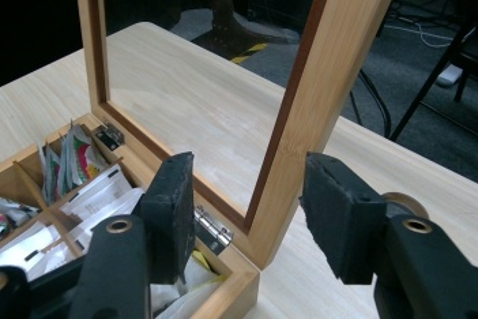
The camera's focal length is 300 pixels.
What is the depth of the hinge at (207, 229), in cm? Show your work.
Actual size ≈ 1.8 cm
Opposite edges: (199, 238), (217, 220)
Size in the image = √((217 − 199)² + (238 − 220)²) = 25 px
Distance from the camera = focal length × actual size ÷ size in the image = 300 × 1.8 ÷ 25 = 21.6 cm
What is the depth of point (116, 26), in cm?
22.8
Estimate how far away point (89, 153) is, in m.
0.281
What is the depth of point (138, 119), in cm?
25.5
